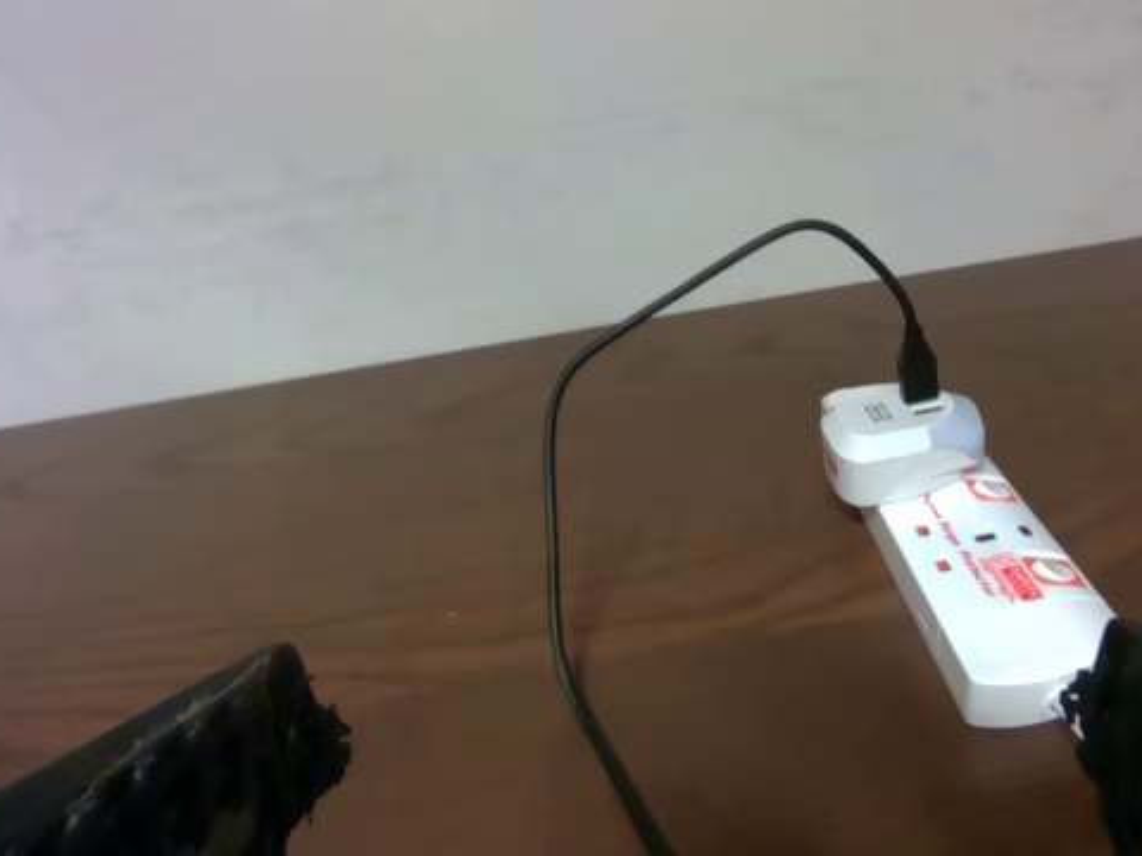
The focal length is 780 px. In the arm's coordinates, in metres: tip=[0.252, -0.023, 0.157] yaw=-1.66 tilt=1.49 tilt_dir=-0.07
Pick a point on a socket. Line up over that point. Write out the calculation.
Socket: pixel (990, 583)
Going straight down, the gripper lands: below the image
Offset right in the image ≈ 0.095 m
Offset up in the image ≈ 0.159 m
Image right, in the arm's axes = (cos(yaw), sin(yaw)) = (cos(-1.66), sin(-1.66)) = (-0.089, -0.996)
Image up, in the arm's axes = (-sin(yaw), cos(yaw)) = (0.996, -0.089)
Move = offset right × image right + offset up × image up = 0.095 × (-0.089, -0.996) + 0.159 × (0.996, -0.089) = (0.150, -0.109) m
Target = tip + move = (0.252, -0.023) + (0.150, -0.109) = (0.402, -0.132) m
Distance to move = √(0.150² + (-0.109)²) = 0.185 m
Already lined up (within 0.02 m)? 0.185 ≥ 0.02, so no
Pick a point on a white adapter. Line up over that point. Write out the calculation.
White adapter: pixel (895, 441)
Going straight down, the gripper lands: below the image
Offset right in the image ≈ 0.074 m
Offset up in the image ≈ 0.220 m
Image right, in the arm's axes = (cos(yaw), sin(yaw)) = (cos(-1.66), sin(-1.66)) = (-0.089, -0.996)
Image up, in the arm's axes = (-sin(yaw), cos(yaw)) = (0.996, -0.089)
Move = offset right × image right + offset up × image up = 0.074 × (-0.089, -0.996) + 0.220 × (0.996, -0.089) = (0.213, -0.093) m
Target = tip + move = (0.252, -0.023) + (0.213, -0.093) = (0.465, -0.116) m
Distance to move = √(0.213² + (-0.093)²) = 0.232 m
Already lined up (within 0.02 m)? 0.232 ≥ 0.02, so no
